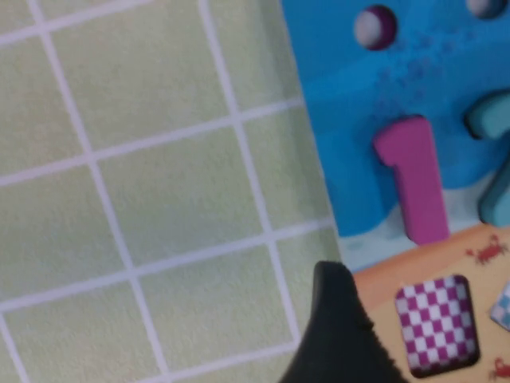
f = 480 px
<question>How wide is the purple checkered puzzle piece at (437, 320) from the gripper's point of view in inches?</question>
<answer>Approximately 0.9 in.</answer>
